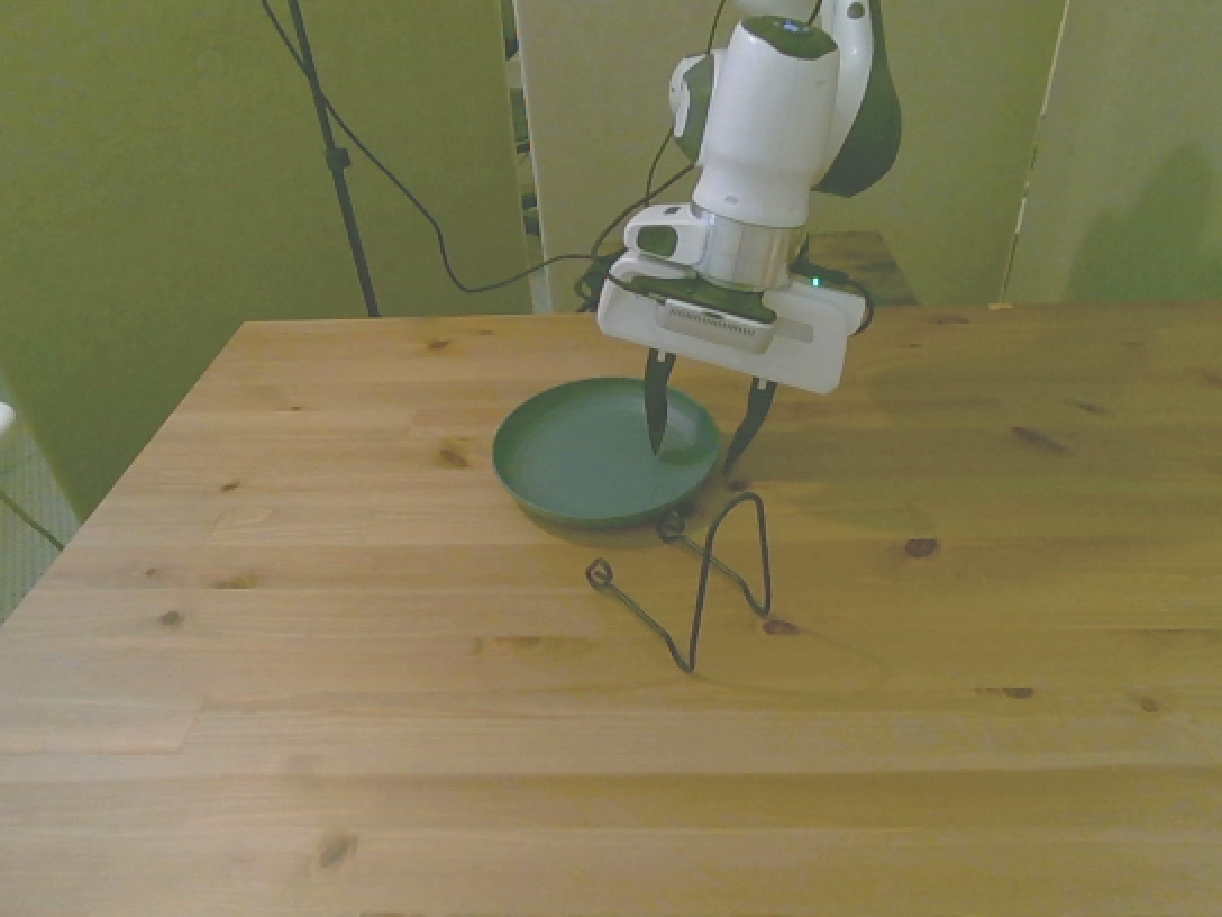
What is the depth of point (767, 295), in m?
0.656
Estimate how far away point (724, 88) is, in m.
0.596
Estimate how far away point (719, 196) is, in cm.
61.7
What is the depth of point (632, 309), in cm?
69.2
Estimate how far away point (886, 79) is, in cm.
68.5
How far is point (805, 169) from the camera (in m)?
0.605
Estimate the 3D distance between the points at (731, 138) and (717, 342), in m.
0.162
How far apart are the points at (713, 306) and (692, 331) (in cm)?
2.6
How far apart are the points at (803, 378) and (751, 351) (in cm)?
4.5
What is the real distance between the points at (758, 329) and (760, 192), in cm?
11.2
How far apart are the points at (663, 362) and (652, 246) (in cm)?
10.5
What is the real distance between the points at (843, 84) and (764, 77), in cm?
13.0
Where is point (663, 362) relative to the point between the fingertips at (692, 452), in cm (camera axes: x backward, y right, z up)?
3.9, -2.6, 7.7
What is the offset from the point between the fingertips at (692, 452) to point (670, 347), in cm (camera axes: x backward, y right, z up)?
5.2, -2.1, 8.9
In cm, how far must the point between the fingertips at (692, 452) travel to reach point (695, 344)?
10.9
